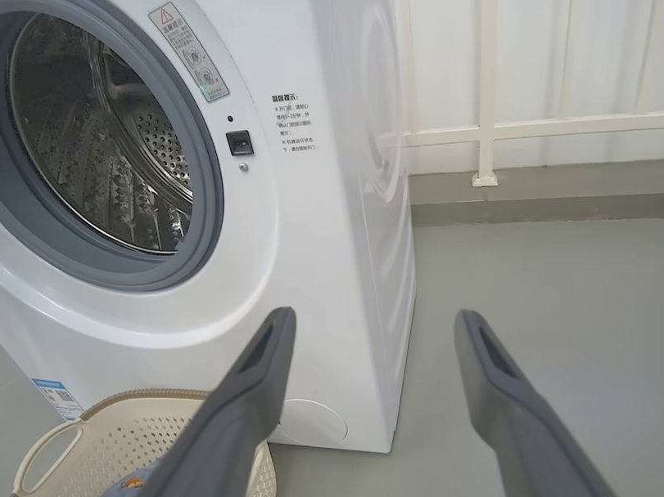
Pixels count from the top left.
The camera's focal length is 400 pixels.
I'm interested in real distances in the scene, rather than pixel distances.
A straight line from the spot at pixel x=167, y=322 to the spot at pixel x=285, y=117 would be 33.9 centimetres long.
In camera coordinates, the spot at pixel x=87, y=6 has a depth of 35.0 centimetres.
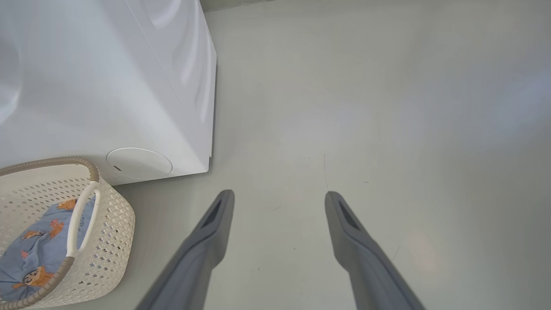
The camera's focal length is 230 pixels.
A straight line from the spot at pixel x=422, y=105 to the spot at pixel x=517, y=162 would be 20.1 centimetres long.
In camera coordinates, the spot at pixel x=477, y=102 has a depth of 50.1 centimetres.
